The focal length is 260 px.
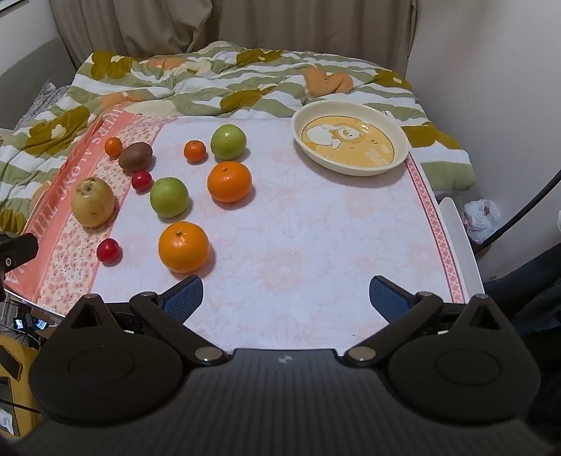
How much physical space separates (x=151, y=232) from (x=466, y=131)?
3.509 ft

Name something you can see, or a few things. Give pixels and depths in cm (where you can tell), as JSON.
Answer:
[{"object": "empty cream bowl", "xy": [351, 137], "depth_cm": 43.9}, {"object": "dark cable", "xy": [526, 207]}, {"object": "floral cloth", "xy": [316, 228], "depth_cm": 32.9}, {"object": "plastic bag", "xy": [482, 217], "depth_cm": 68.0}]

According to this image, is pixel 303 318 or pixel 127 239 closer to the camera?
pixel 303 318

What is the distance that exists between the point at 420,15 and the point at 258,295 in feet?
4.890

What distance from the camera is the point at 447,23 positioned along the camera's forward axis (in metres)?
0.730

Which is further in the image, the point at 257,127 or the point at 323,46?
the point at 323,46

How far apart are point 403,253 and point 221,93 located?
838mm

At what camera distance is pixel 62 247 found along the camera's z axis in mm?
291

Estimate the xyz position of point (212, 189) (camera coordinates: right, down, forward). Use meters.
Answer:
(-0.091, -0.034, 0.327)

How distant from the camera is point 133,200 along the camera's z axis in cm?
34.9

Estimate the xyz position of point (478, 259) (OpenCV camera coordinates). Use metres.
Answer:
(0.692, 0.153, 0.737)

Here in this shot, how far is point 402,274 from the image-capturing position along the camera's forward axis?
0.289m

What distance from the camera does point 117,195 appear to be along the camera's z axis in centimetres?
35.4

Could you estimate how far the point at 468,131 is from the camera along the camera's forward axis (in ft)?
2.585

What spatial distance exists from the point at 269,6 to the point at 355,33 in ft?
1.703

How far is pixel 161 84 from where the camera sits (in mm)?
917

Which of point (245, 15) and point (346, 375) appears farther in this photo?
point (245, 15)

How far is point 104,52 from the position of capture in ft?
2.874
